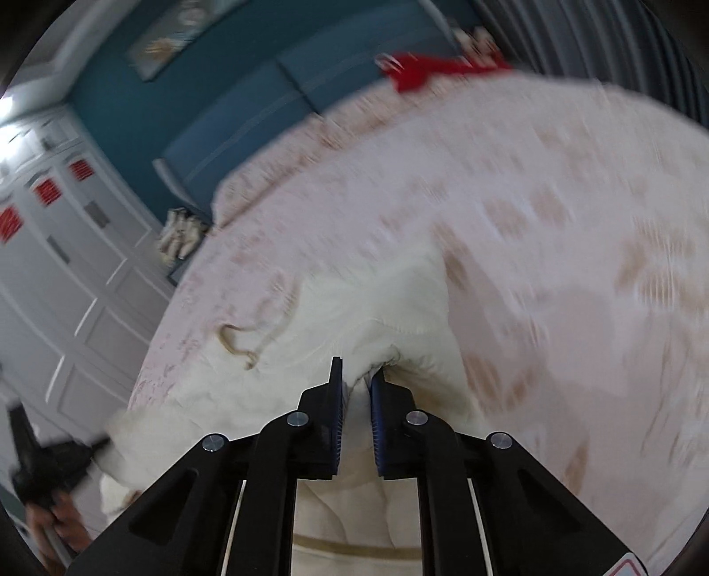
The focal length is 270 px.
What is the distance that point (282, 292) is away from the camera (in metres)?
0.460

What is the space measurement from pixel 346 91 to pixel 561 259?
141.8 centimetres

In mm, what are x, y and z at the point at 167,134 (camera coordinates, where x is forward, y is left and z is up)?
(1233, 1239, 1063)

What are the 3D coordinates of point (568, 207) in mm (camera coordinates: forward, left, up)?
(243, -255, 108)

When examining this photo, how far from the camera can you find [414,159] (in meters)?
0.542

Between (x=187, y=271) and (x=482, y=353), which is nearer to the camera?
(x=482, y=353)

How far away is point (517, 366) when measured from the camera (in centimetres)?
18.5

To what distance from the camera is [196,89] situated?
3.576 ft

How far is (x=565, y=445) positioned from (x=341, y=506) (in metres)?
0.177

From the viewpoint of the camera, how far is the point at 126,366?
1.053 metres

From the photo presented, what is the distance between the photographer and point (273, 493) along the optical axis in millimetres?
51

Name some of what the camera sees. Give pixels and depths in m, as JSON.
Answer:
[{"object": "teal headboard", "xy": [248, 129], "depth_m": 1.224}, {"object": "red cloth", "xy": [425, 71], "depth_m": 0.860}]

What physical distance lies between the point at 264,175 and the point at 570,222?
117.6cm

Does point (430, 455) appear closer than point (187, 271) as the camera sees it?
Yes

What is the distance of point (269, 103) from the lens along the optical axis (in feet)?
3.842

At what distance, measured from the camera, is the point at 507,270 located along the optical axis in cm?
24.6

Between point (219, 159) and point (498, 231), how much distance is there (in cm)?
156.2

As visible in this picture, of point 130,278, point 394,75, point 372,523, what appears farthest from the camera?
point 130,278
